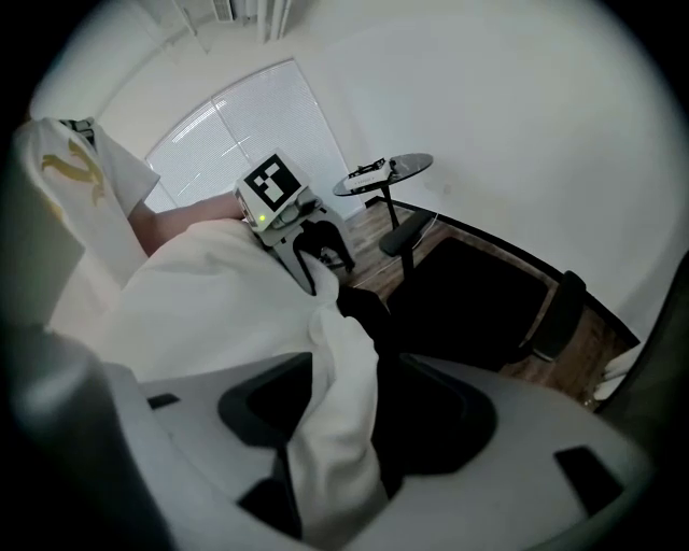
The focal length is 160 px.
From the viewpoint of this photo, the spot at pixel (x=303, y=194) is 19.4 centimeters away.
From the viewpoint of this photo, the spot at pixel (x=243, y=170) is 160.4 centimeters away.
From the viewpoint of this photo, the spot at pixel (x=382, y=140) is 149.6 centimeters away.
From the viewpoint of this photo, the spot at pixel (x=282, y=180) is 17.2 centimeters away.
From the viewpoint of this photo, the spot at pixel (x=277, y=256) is 22.0 centimeters away.
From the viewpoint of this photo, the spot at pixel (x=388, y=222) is 195.4 centimeters away.
